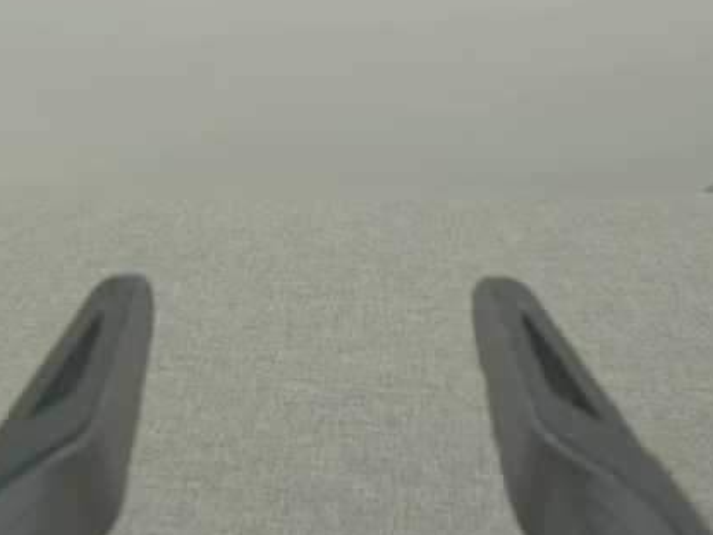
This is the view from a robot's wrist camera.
Relative to the camera, point (662,140) sits at a depth of 72.2 centimeters.
The camera sees point (237,117) at a depth of 75.0 centimeters.
The range from the camera to point (509,198) is 42.4 centimeters.
Relative to the camera, point (164,257) sits at a depth of 37.7 centimeters.
Measured from the camera, point (59,93) is 75.4 centimeters away.
The segment joining point (509,198) and point (237,117) has a length of 38.7 centimeters.
The vector from point (164,257) to point (662,140) has a length of 50.2 centimeters.
The distance from the camera to point (469,255) is 36.7 centimeters.
